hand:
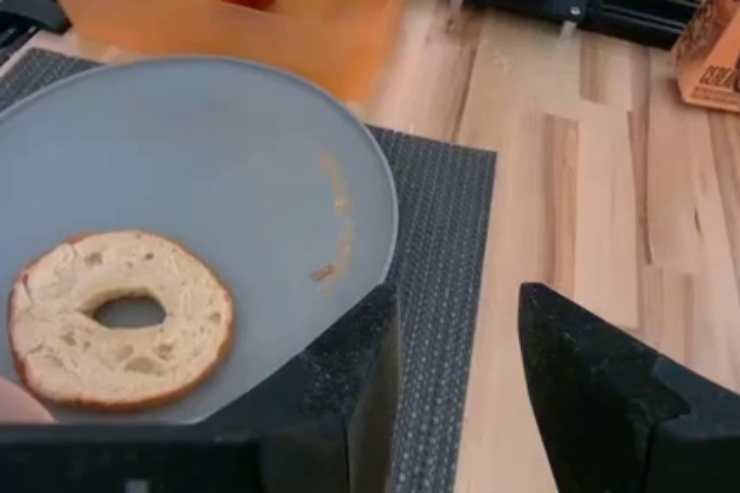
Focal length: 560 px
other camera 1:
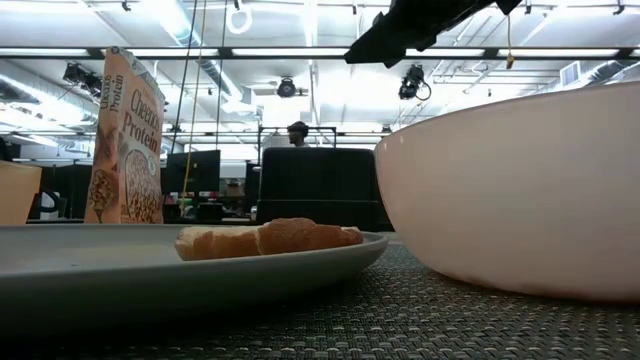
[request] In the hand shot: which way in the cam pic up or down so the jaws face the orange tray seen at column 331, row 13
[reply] up
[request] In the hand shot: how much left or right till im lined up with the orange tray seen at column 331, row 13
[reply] 8.2 cm left
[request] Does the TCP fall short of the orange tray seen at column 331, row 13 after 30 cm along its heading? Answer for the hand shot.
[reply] yes
